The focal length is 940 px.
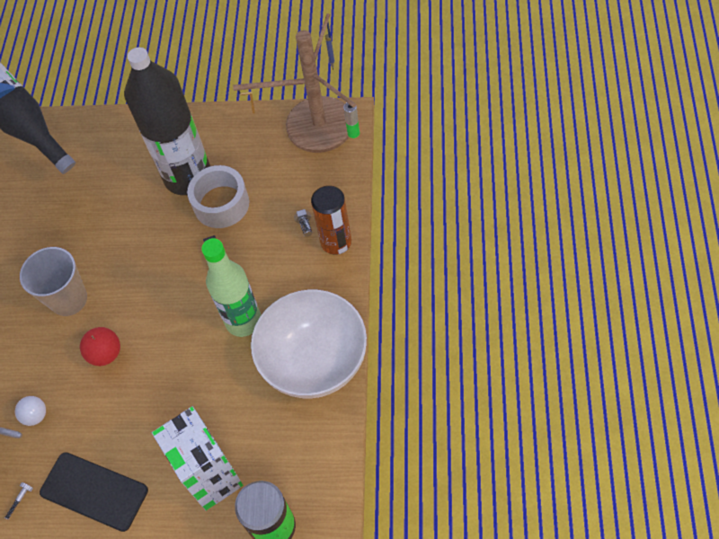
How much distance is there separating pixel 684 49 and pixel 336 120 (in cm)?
124.9

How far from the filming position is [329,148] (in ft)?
5.435

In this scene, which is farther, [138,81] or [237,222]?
[237,222]

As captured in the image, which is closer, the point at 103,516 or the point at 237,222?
the point at 103,516

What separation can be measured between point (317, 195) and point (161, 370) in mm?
372

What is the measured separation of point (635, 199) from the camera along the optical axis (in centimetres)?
227.0

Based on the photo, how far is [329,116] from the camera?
1.686 metres

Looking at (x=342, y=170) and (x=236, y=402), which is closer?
(x=236, y=402)

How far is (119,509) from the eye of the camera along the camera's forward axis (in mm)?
1370

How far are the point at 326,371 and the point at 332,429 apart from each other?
0.094 meters

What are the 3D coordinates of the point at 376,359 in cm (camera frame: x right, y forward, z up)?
(3.8, 211.9, -20.4)

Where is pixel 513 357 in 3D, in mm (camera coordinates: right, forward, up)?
(345, 2096, -196)

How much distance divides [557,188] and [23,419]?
1398 mm

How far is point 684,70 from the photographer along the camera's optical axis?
245.0 cm

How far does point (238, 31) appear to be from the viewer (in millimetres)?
2641

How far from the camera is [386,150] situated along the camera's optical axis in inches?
94.50

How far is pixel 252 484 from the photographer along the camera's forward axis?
1.255m
